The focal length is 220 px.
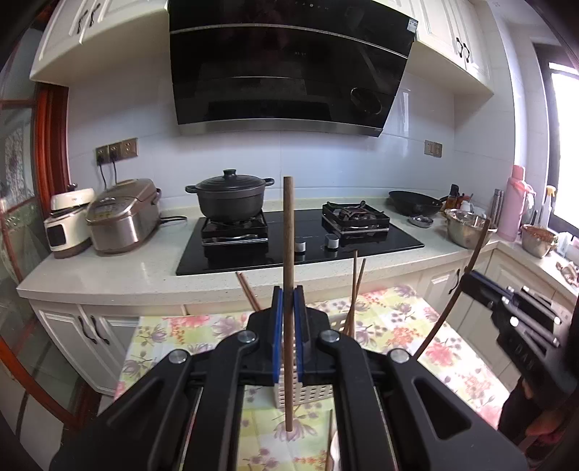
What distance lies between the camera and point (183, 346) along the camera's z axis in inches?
16.80

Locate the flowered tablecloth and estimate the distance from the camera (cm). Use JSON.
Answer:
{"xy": [452, 359], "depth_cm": 35.8}

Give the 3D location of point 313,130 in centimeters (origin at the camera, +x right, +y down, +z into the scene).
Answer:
(10.9, -46.4, 88.1)

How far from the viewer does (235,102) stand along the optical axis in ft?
2.33

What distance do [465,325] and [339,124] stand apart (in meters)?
1.36

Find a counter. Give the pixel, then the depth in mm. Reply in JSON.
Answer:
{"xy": [109, 275], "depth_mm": 501}

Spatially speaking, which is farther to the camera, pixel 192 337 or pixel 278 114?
pixel 278 114

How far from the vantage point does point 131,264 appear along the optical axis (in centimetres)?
56.5

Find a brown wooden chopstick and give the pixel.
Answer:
(288, 235)

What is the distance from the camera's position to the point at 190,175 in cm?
91.9

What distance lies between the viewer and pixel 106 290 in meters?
0.44

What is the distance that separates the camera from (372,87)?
2.379 ft

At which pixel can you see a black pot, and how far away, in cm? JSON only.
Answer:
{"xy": [229, 197], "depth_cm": 63.0}

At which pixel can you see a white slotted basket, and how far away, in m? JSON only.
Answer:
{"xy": [304, 392], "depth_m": 0.296}

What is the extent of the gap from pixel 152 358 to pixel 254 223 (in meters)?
0.50

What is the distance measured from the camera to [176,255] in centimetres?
62.2

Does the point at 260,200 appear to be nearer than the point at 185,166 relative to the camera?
Yes

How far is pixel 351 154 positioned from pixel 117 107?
3.924 ft

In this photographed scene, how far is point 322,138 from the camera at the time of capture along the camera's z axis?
0.98 meters

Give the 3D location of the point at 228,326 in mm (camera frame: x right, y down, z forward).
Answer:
(-147, 214, 503)

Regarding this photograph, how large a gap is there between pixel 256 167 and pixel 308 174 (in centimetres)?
25.0

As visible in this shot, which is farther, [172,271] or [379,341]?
[172,271]
